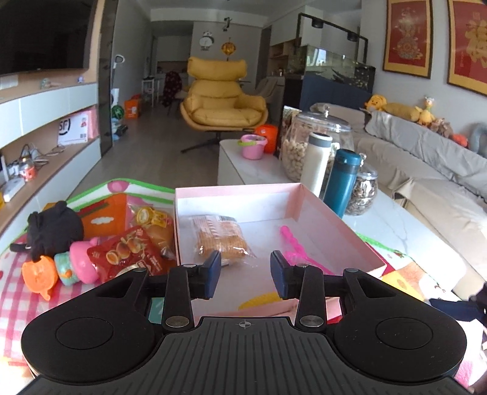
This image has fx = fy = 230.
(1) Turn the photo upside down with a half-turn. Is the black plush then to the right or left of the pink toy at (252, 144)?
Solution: right
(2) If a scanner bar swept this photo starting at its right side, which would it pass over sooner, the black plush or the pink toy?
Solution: the pink toy
